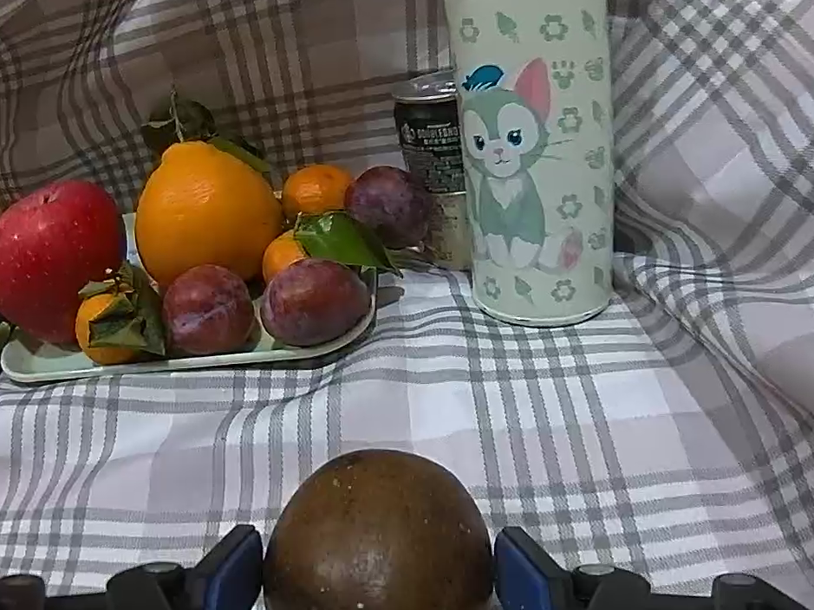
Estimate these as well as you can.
Prompt: Say how far the red apple at (61, 238) is from the plum at (312, 301).
(A) 25.9 cm
(B) 55.0 cm
(C) 12.2 cm
Response: C

Prompt: Teleop here, how wide is the plum at (312, 301) so I can set the jaws?
(A) 4.2 cm
(B) 2.5 cm
Response: A

Prompt: what is distance between the dark can at (427, 113) and the plaid cloth at (812, 391)
(A) 39.3 cm
(B) 20.3 cm
Response: B

